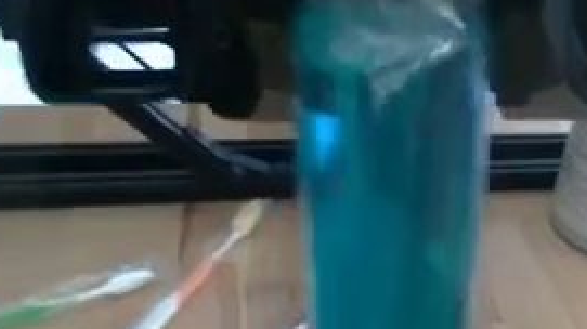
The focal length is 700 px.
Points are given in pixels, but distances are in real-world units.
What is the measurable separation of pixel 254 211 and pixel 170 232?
70 mm

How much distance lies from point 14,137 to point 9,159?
0.063m

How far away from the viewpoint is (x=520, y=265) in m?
0.542

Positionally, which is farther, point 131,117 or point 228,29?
point 131,117

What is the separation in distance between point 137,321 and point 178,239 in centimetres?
9.5

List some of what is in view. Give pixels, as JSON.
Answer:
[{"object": "blue bottle", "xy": [386, 273]}]

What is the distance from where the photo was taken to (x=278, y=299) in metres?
0.507

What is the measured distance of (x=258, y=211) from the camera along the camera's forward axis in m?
0.595

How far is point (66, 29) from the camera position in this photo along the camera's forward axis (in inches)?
6.69

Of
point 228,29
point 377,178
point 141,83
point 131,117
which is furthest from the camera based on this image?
point 131,117

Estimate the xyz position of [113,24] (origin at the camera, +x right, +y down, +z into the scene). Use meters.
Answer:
(-0.039, -0.030, 0.167)

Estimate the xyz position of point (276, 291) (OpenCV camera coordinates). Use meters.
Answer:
(-0.011, 0.093, 0.514)

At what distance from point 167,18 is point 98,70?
24mm

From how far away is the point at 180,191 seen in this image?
610mm

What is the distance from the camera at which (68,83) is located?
6.86 inches

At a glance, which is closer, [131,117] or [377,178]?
[377,178]

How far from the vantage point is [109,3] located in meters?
0.165

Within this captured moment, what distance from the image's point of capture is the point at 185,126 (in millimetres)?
591
